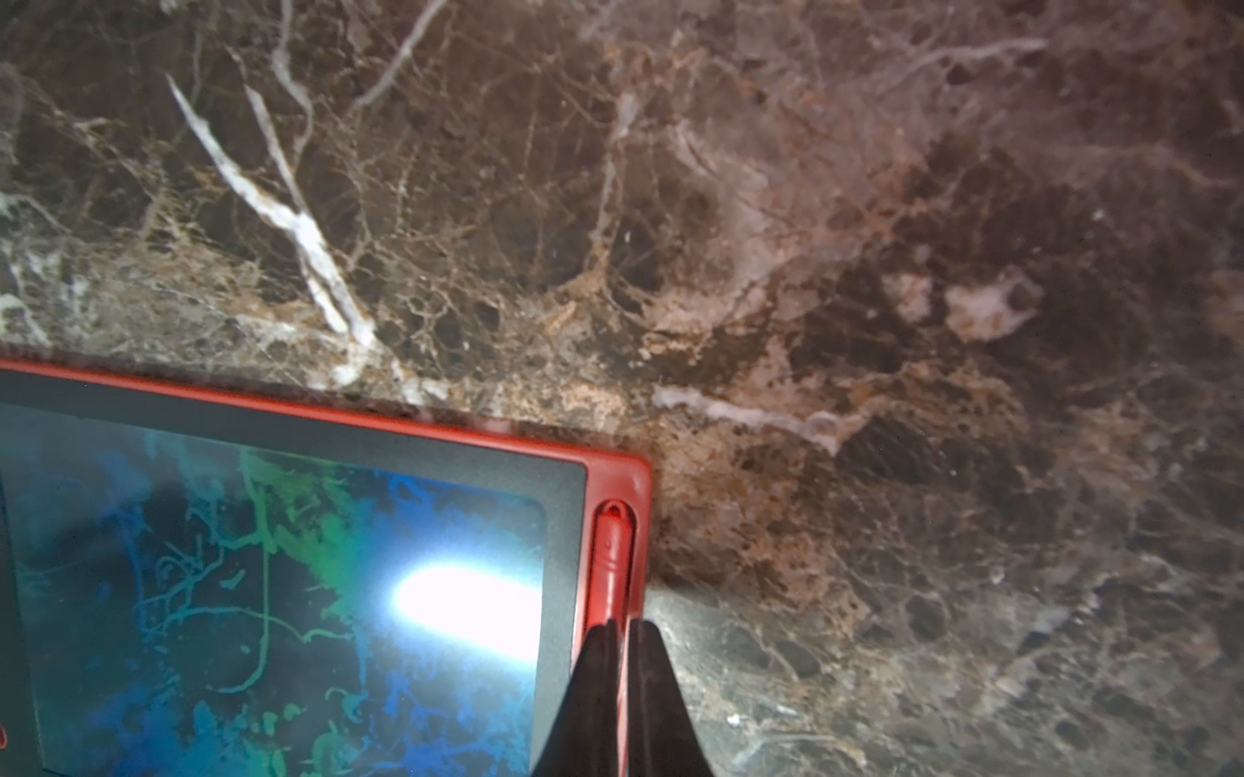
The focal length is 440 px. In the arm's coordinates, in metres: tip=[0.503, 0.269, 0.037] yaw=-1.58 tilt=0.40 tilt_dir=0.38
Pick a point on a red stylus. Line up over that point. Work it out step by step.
Red stylus: at (610, 559)
Going straight down, the gripper lands at: (628, 606)
Offset right in the image ≈ -0.004 m
Offset up in the image ≈ 0.014 m
Image right, in the arm's axes = (cos(yaw), sin(yaw)) = (cos(-1.58), sin(-1.58)) = (-0.009, -1.000)
Image up, in the arm's axes = (-sin(yaw), cos(yaw)) = (1.000, -0.009)
Move = offset right × image right + offset up × image up = -0.004 × (-0.009, -1.000) + 0.014 × (1.000, -0.009) = (0.014, 0.004) m
New position = tip + move = (0.503, 0.269) + (0.014, 0.004) = (0.517, 0.273) m
Length of the move = √(0.014² + 0.004²) = 0.015 m
Lined up already (within 0.02 m)? 0.015 < 0.02, so yes
